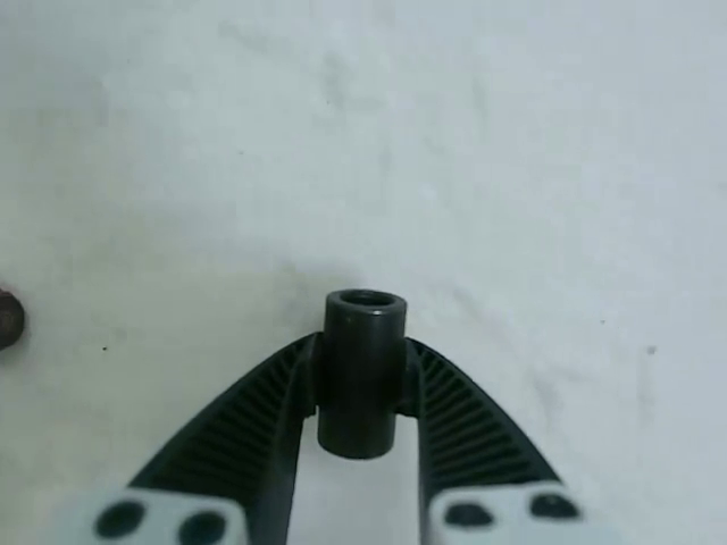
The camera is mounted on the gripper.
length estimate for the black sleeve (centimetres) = 4.1
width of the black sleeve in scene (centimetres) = 1.9
